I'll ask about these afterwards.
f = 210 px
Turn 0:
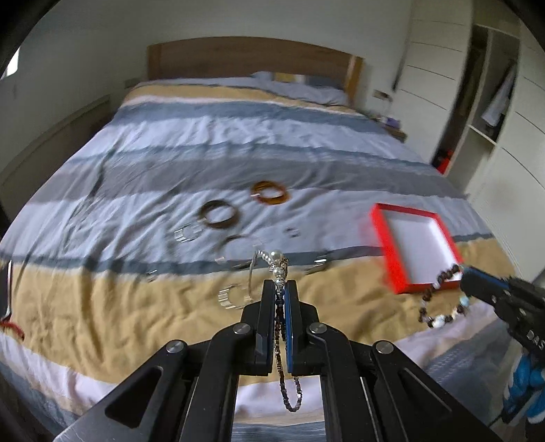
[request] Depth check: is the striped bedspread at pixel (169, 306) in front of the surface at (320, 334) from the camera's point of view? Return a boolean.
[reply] false
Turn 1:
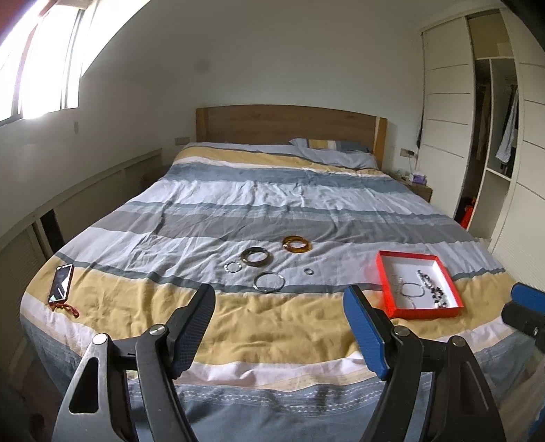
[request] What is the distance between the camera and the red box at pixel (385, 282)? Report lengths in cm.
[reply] 43.6
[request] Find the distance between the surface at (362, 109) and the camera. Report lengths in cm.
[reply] 177.8
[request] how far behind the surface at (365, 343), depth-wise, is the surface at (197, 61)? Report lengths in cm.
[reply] 154.8
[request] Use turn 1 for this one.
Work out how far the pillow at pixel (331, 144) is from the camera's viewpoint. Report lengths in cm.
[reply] 183.5
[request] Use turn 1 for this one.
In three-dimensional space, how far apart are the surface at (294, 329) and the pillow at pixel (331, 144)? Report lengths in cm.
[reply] 181.4
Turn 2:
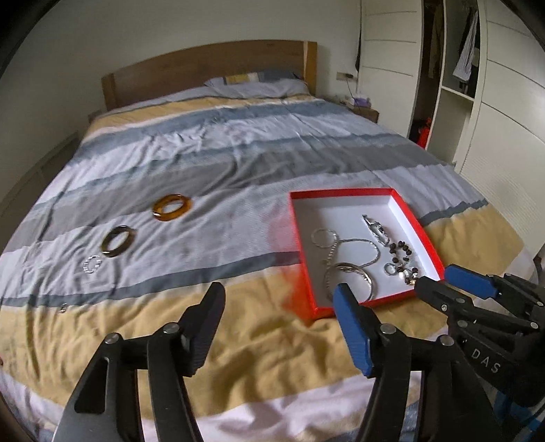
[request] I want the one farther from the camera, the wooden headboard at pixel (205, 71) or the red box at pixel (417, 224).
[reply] wooden headboard
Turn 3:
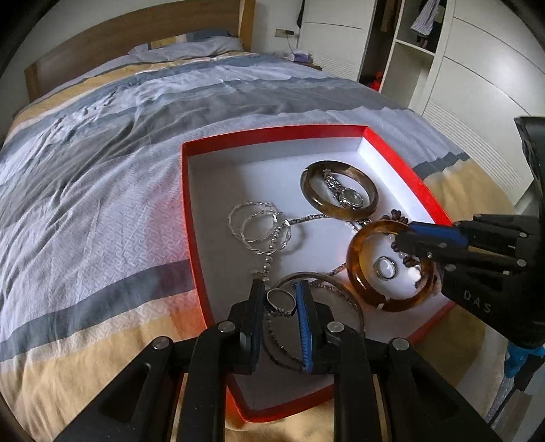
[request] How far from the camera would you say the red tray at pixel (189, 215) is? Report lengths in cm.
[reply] 12.8
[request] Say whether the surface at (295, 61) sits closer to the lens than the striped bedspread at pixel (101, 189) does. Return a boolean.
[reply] false
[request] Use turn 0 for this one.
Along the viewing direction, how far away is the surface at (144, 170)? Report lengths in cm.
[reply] 49.0
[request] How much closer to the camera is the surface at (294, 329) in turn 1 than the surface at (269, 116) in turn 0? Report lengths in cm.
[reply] 59.8
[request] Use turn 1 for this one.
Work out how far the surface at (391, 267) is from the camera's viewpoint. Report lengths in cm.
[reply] 51.8
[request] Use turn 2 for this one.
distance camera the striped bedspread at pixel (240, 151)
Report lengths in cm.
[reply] 58.6
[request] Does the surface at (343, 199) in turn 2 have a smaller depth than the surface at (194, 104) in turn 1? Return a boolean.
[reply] true
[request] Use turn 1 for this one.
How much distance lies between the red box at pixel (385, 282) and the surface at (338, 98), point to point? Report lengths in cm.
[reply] 191.0
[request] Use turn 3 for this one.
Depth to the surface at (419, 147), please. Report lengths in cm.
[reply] 29.2
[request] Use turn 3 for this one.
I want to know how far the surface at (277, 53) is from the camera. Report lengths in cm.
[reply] 147.5
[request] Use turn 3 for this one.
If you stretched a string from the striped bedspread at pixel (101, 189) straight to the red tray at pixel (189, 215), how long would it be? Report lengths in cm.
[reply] 15.1
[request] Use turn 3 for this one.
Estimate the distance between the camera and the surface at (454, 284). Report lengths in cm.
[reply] 8.3
